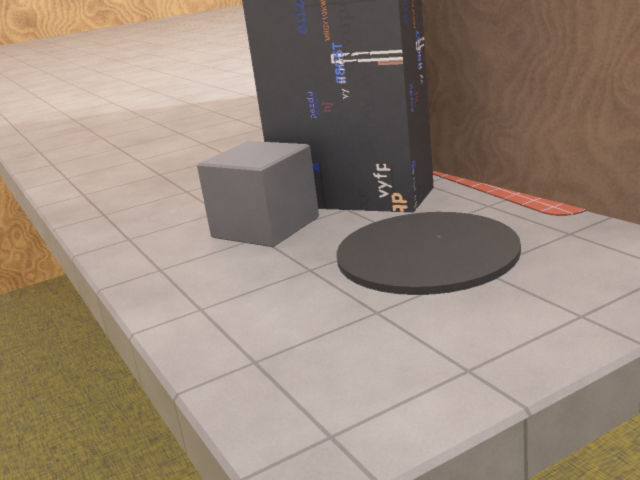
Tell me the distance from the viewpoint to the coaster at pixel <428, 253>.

338 mm

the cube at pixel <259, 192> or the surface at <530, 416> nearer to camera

the surface at <530, 416>

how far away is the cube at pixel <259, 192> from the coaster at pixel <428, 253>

92 mm

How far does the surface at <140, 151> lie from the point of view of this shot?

608 mm

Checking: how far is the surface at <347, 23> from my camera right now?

371 mm

